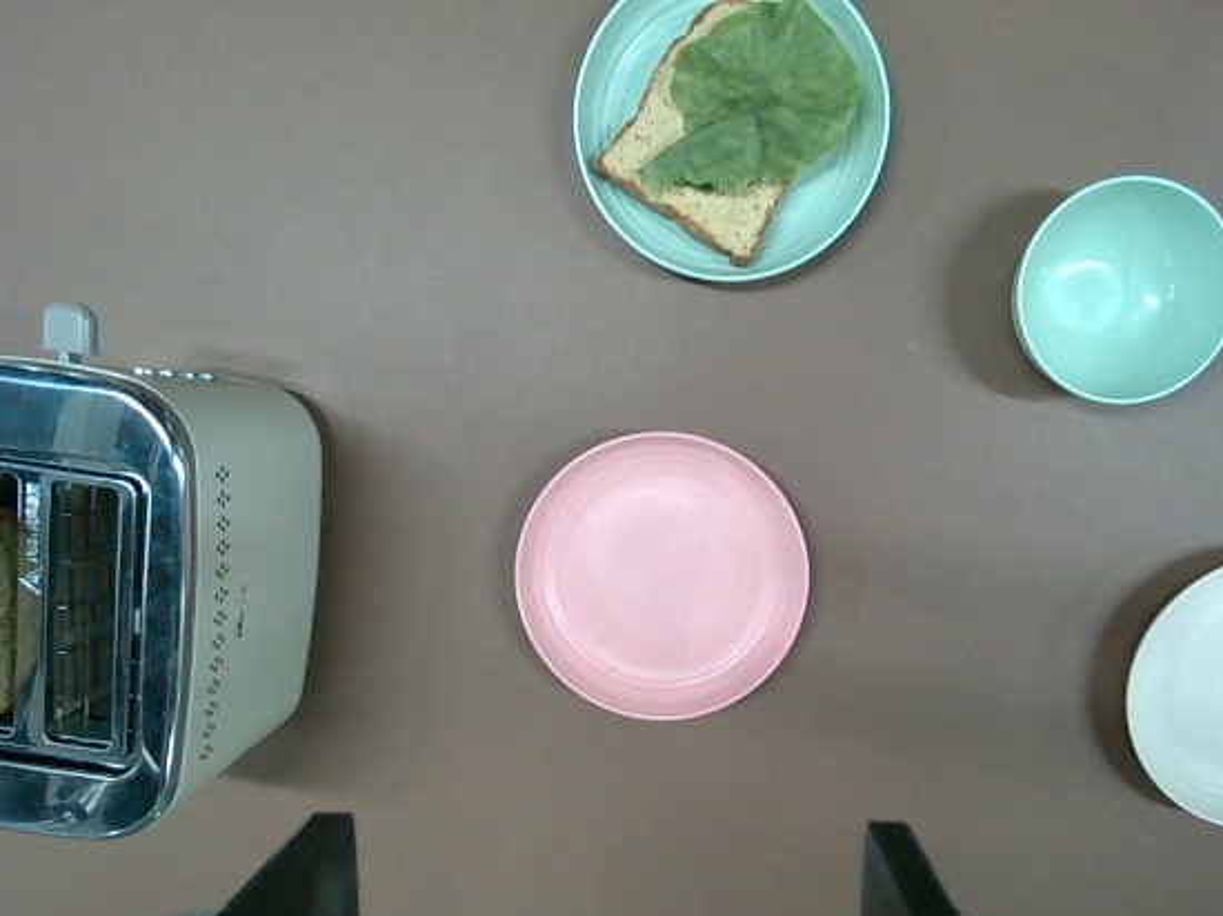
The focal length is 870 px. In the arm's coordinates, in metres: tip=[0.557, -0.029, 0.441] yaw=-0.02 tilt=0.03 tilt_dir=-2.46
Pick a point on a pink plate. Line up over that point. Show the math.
Pink plate: at (661, 561)
Going straight down, the gripper lands at: (667, 562)
Offset right in the picture ~ -0.004 m
Offset up in the picture ~ 0.001 m
Picture right, in the arm's axes = (cos(yaw), sin(yaw)) = (cos(-0.02), sin(-0.02)) = (1.000, -0.020)
Picture up, in the arm's axes = (-sin(yaw), cos(yaw)) = (0.020, 1.000)
Move = offset right * picture right + offset up * picture up = -0.004 * (1.000, -0.020) + 0.001 * (0.020, 1.000) = (-0.004, 0.001) m
New position = tip + move = (0.557, -0.029) + (-0.004, 0.001) = (0.553, -0.028) m
Distance to move = sqrt((-0.004)**2 + 0.001**2) = 0.004 m
Lined up before the move (within 0.02 m)? 0.004 < 0.02, so yes
